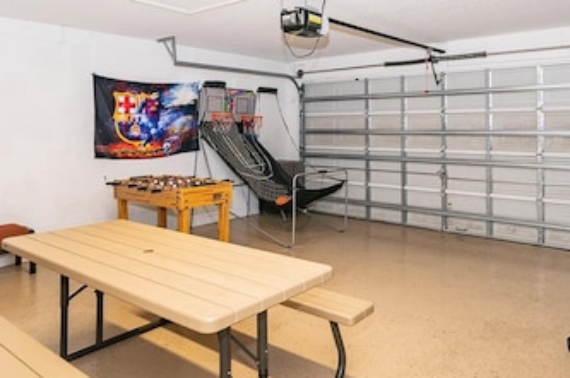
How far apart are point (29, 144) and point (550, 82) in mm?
5649

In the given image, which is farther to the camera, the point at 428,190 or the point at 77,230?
the point at 428,190

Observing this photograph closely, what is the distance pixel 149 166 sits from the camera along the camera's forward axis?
5.80 m

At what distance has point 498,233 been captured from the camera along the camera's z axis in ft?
18.2

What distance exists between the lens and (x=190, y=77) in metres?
6.09

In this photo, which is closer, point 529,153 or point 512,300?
point 512,300

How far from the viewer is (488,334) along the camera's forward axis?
3.03 metres

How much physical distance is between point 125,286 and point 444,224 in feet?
15.9

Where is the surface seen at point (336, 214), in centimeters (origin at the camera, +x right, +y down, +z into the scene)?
(83, 36, 723)

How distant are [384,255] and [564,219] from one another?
6.97ft

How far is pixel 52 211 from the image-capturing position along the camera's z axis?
16.4ft

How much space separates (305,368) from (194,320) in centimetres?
123

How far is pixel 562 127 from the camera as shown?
4.89 m

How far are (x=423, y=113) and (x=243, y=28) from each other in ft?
8.87

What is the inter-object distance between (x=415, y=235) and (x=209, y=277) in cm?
423

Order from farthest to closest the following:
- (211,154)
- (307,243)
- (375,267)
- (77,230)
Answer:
(211,154), (307,243), (375,267), (77,230)

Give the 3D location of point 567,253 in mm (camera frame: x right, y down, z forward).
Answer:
(3065, 683, 4868)

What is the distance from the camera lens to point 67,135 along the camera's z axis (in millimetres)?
5035

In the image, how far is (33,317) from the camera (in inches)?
138

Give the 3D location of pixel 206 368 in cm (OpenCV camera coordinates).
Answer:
(-43, 98, 273)

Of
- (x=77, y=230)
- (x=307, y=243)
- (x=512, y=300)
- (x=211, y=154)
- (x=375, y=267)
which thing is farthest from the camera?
(x=211, y=154)

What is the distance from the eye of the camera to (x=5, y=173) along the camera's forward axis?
15.3ft

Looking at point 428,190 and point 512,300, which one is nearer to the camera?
point 512,300
